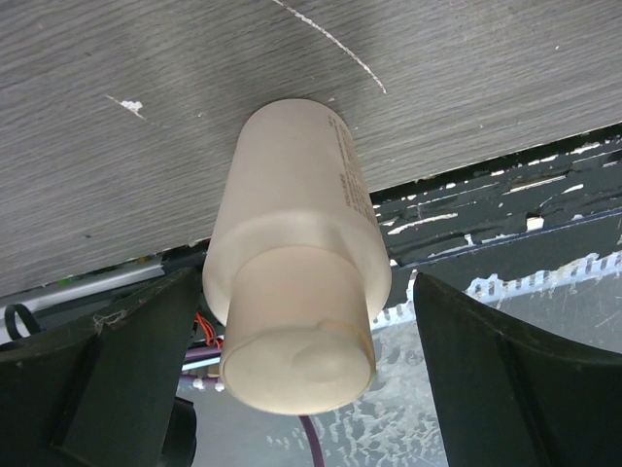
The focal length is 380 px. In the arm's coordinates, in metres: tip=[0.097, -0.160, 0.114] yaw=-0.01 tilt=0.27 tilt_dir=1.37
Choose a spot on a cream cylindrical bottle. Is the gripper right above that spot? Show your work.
Cream cylindrical bottle: at (295, 243)
Spot straight below the gripper: (305, 278)
Gap right in the image: about -0.003 m
Gap up in the image: about 0.029 m
Image right, in the arm's axes = (cos(yaw), sin(yaw)) = (cos(-0.01), sin(-0.01)) = (1.000, -0.010)
Image up, in the arm's axes = (-sin(yaw), cos(yaw)) = (0.010, 1.000)
Move = gap right * image right + gap up * image up = -0.003 * (1.000, -0.010) + 0.029 * (0.010, 1.000) = (-0.003, 0.029) m
Goal = tip + move = (0.097, -0.160) + (-0.003, 0.029) = (0.094, -0.131) m
Distance to move = sqrt((-0.003)^2 + 0.029^2) = 0.029 m
Lined up (within 0.02 m)? 0.029 >= 0.02, so no
